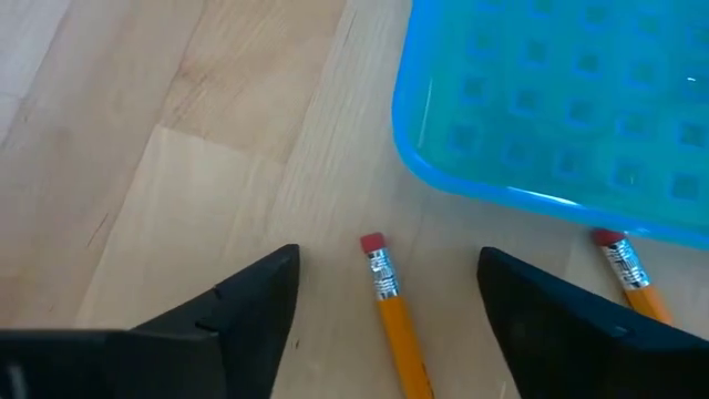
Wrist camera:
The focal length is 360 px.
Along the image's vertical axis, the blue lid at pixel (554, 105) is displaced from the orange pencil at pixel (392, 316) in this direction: up.
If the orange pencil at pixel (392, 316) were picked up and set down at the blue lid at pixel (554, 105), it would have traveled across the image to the right.
